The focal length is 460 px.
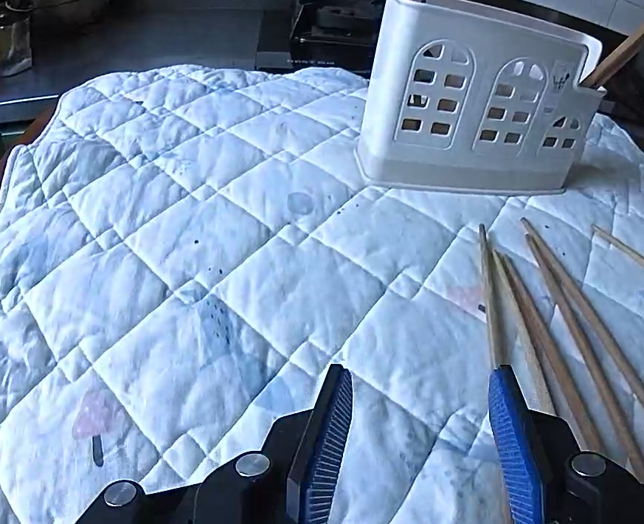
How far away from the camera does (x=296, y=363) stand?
217 mm

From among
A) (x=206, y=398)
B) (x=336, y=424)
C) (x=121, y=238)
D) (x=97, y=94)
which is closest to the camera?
(x=336, y=424)

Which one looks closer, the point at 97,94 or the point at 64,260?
the point at 64,260

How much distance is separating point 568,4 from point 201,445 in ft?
4.20

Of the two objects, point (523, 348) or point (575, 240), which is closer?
point (523, 348)

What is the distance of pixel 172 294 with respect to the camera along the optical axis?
244 mm

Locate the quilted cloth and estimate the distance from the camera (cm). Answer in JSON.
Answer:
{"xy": [178, 258], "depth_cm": 26.6}

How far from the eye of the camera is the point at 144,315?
0.759ft

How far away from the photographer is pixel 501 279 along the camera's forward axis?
0.27 metres

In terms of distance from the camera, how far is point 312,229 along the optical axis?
0.30 m

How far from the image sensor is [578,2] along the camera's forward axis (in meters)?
0.94

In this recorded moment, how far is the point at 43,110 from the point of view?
1.648 feet

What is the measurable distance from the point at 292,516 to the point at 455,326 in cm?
18.8

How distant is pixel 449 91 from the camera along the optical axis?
294mm

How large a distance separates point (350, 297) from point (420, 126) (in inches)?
5.69

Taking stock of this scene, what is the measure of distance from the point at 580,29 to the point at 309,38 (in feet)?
2.63

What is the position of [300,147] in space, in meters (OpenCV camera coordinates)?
(-0.020, -0.096, 0.376)

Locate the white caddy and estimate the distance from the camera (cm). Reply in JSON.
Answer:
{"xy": [477, 111], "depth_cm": 30.5}

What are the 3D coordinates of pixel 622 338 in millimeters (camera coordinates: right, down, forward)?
(190, 50, 242)
